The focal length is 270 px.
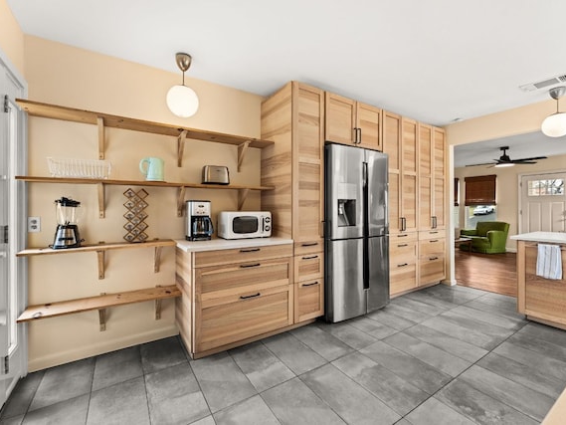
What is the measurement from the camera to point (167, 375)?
195 cm

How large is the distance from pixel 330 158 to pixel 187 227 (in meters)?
1.56

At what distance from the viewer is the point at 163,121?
2.55 meters

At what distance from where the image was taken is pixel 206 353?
220cm

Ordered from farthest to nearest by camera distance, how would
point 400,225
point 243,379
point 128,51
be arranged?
point 400,225, point 128,51, point 243,379

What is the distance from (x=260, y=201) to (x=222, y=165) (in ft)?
1.92

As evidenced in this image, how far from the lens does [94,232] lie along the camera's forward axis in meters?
2.25

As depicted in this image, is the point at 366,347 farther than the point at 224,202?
No

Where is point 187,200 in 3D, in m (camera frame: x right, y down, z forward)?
(-0.93, -0.12, 2.62)

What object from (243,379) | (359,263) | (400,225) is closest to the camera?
(243,379)

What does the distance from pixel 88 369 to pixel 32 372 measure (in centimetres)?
39

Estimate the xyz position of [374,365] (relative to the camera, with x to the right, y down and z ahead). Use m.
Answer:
(0.69, 1.16, 2.05)

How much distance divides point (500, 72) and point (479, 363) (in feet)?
8.71

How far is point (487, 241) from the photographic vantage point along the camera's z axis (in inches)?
274

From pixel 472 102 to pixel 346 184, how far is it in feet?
6.75

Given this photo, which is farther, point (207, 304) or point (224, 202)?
point (224, 202)

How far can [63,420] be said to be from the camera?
154 centimetres

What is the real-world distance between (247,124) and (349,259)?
1858mm

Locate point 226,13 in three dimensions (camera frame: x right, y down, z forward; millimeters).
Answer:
(-386, -1355, 1839)

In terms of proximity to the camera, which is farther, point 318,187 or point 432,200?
point 432,200

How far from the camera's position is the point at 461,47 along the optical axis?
2.22 meters

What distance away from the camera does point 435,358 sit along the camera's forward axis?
2139 millimetres

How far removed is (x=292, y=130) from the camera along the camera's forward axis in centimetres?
263
